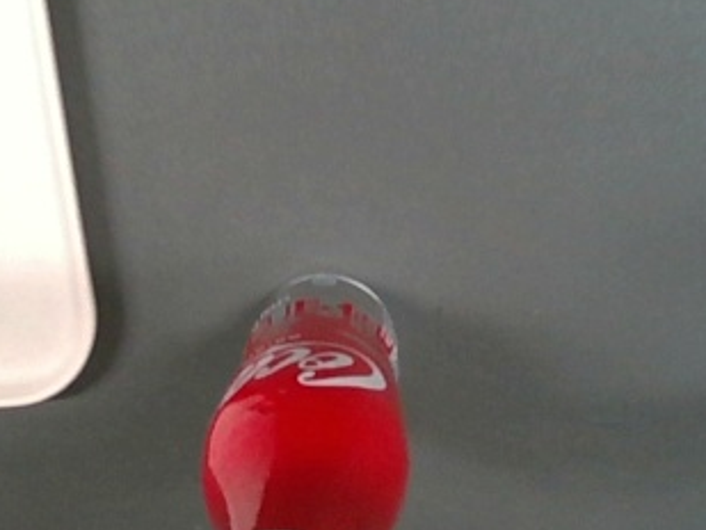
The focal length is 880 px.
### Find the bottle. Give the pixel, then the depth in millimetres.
(302, 487), 176 mm

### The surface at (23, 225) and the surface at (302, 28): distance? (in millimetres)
119 mm

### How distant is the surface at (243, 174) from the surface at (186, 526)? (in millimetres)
135 mm

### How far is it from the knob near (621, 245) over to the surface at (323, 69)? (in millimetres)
I can't answer that: there isn't a knob in the photo.

